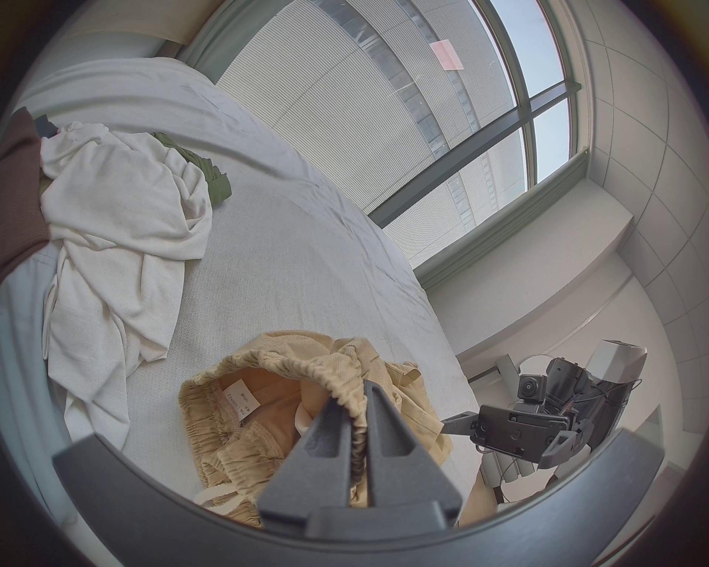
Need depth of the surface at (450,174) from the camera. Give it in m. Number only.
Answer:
1.189
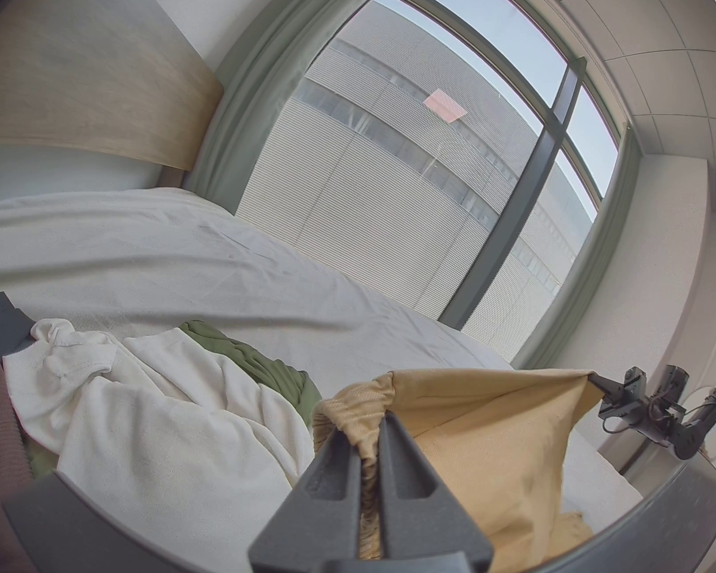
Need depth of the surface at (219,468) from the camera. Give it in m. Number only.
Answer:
0.095
